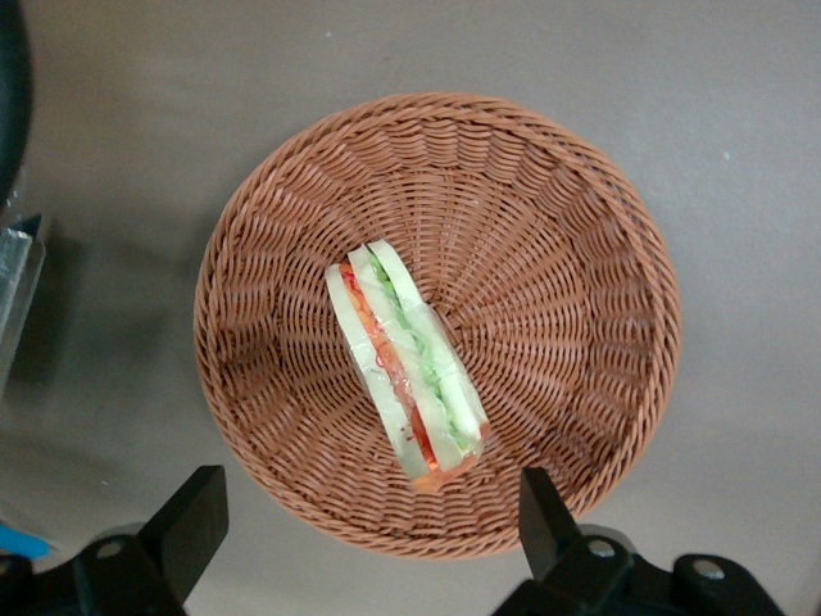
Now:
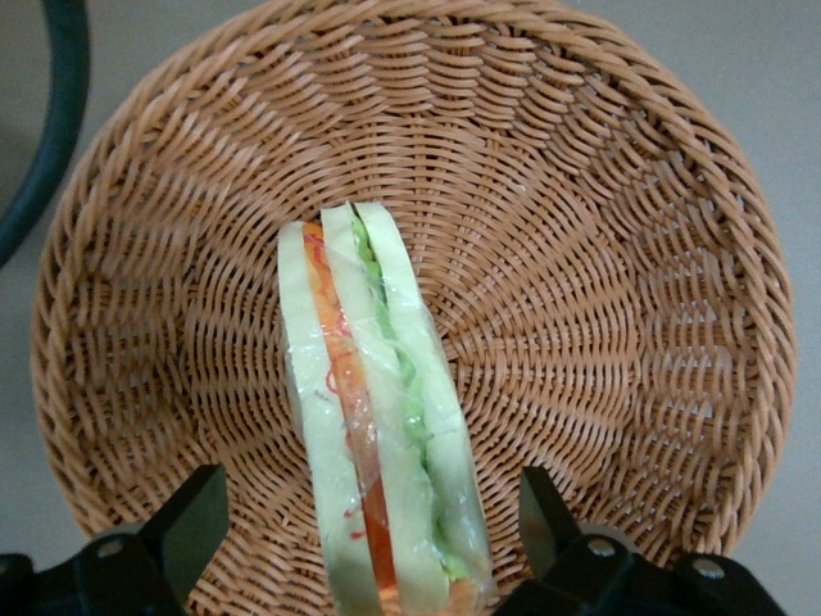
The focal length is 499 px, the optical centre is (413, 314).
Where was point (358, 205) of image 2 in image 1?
[370, 245]
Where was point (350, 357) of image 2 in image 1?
[386, 345]
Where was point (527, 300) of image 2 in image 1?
[498, 276]
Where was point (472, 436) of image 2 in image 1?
[484, 374]
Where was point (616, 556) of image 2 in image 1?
on the gripper
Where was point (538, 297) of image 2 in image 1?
[504, 272]
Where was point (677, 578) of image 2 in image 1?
on the gripper
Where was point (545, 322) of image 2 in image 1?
[514, 288]
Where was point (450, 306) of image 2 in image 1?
[448, 292]
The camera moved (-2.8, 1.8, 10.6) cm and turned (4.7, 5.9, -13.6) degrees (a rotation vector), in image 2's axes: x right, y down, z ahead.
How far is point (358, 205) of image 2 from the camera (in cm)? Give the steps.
Same point in image 1: (370, 245)
Lens distortion: small
Corrected for the turn = (370, 245) rotated by (-4.7, -5.9, 13.6) degrees = (331, 271)
Disparity in y = 271 - 205 = 66 px
Pixels from centre = 271 - 314 = -43 px
Depth = (focal length × move down - pixels from centre × move ahead) / disparity = (499 × 1.8 - (-43) × 10.6) / 66 = (898.2 - (-455.8)) / 66 = 1354 / 66 = 20.5 cm
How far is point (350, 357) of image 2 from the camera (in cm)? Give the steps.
Same point in image 1: (386, 345)
Lens distortion: small
Corrected for the turn = (386, 345) rotated by (-4.7, -5.9, 13.6) degrees = (322, 373)
Disparity in x = 322 - 350 = -28 px
Pixels from centre = 322 - 413 = -91 px
Depth = (focal length × move right - pixels from centre × move ahead) / disparity = (499 × (-2.8) - (-91) × 10.6) / (-28) = (-1397.2 - (-964.6)) / (-28) = -432.6 / (-28) = 15.5 cm
